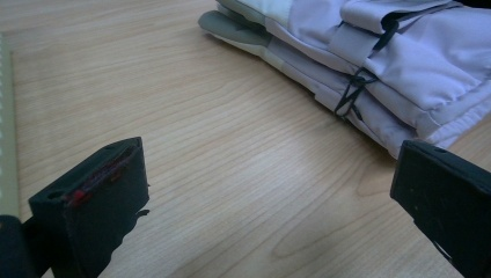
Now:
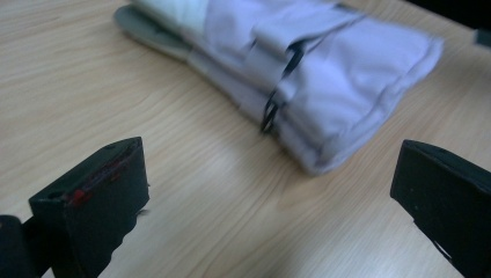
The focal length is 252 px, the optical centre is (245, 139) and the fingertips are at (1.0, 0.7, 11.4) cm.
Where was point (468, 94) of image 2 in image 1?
out of view
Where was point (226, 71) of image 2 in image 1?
[306, 57]
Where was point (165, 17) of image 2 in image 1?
[251, 8]
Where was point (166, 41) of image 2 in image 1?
[245, 38]
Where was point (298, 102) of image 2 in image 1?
[390, 75]
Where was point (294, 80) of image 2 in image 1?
[384, 57]
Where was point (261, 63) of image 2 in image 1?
[347, 42]
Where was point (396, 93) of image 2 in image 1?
out of view
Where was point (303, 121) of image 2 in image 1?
[396, 94]
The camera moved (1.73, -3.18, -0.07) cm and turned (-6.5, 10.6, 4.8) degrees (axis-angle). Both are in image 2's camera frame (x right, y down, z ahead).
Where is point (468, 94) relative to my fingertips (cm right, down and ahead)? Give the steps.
Match in image 1: out of view, so can't triangulate
Depth by eye ≈ 24.2 cm
Right of the camera ≈ 21.6 cm
Down from the camera ≈ -4.4 cm
From the fingertips = (right, down, depth) − fingertips = (21.6, -4.4, 24.2) − (1.0, 0.7, 11.4) = (20.6, -5.1, 12.8) cm
Between the fingers? no
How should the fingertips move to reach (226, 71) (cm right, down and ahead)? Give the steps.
Match in image 1: (306, 57)
Lens distortion: small
Corrected for the turn = (306, 57) rotated by (6.5, -10.6, -4.8) degrees = (252, 23)
Parallax in y = 23 − 71 = -48 px
Pixels from centre = 23 − 139 = -116 px
Depth = (focal length × move down − pixels from centre × move ahead) / parallax = (252 × (-3.18) − (-116) × (-0.07)) / (-48) = (-801.36 − 8.12) / (-48) = -809.48 / (-48) = 16.9 cm
Right of the camera = (x − centre x) × depth / focal length = (226 − 245) × 16.9 / 252 = -1.3 cm
Down from the camera = (y − centre y) × depth / focal length = (71 − 139) × 16.9 / 252 = -4.6 cm
From the fingertips = (right, down, depth) − fingertips = (-1.3, -4.6, 16.9) − (1.0, 0.7, 11.4) = (-2.3, -5.3, 5.5) cm
Between the fingers? no
